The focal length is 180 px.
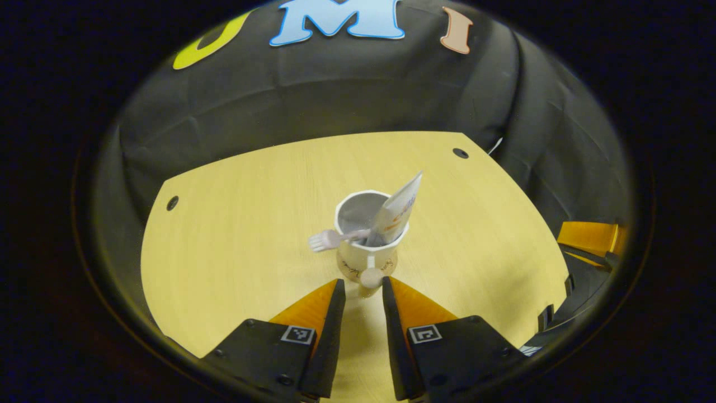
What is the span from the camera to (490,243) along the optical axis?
29.7 centimetres

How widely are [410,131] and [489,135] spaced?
0.545m

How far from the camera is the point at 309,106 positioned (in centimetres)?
47.3

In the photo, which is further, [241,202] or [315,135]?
[315,135]

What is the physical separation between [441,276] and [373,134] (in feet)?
1.696

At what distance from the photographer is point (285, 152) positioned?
47.6 centimetres

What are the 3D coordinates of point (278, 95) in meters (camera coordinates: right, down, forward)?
(-0.248, -0.380, 0.413)

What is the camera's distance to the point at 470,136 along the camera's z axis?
69.7cm

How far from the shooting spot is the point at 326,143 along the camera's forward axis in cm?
51.2

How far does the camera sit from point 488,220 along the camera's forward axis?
0.335m

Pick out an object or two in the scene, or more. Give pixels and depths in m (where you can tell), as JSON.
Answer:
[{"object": "cup", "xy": [369, 238]}, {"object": "coaster", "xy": [348, 271], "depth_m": 0.266}]

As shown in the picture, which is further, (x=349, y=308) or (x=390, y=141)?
(x=390, y=141)

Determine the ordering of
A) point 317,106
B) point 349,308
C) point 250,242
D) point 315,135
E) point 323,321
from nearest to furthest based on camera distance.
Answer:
point 323,321 → point 349,308 → point 250,242 → point 317,106 → point 315,135

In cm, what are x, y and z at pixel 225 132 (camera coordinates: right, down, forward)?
(-45.9, -27.8, 43.6)

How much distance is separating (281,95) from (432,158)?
1.693 ft

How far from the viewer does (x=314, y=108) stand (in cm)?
48.5

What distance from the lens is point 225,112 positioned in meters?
0.382

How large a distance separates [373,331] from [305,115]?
0.650m
